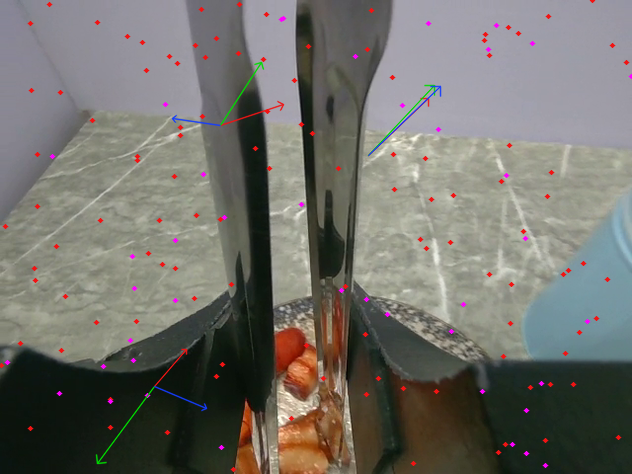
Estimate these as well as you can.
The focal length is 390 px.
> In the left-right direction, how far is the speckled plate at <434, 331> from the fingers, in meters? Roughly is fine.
0.10 right
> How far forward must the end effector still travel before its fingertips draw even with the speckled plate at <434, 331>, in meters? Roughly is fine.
0.06
